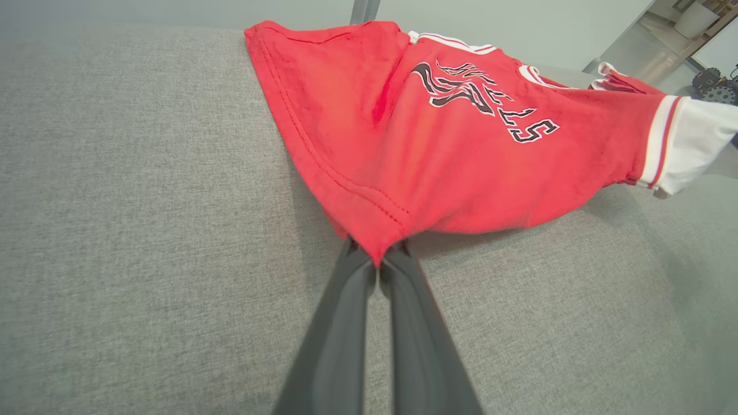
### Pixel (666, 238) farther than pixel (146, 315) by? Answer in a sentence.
The extra depth of pixel (666, 238) over pixel (146, 315) is 15 cm.

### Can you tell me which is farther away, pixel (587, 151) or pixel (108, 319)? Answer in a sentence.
Of pixel (587, 151) and pixel (108, 319), the one sitting further away is pixel (587, 151).

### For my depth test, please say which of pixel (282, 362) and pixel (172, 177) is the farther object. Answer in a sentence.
Between pixel (172, 177) and pixel (282, 362), the one that lies farther from the camera is pixel (172, 177).

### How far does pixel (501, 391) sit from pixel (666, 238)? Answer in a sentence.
Pixel (666, 238) and pixel (501, 391) are 27 cm apart.

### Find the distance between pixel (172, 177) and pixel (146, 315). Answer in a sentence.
Pixel (172, 177) and pixel (146, 315) sit about 8 cm from each other.

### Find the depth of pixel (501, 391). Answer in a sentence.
Seen from the camera, pixel (501, 391) lies at a depth of 16 cm.

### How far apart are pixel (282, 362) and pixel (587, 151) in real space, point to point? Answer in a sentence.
A straight line from pixel (282, 362) to pixel (587, 151) would be 28 cm long.

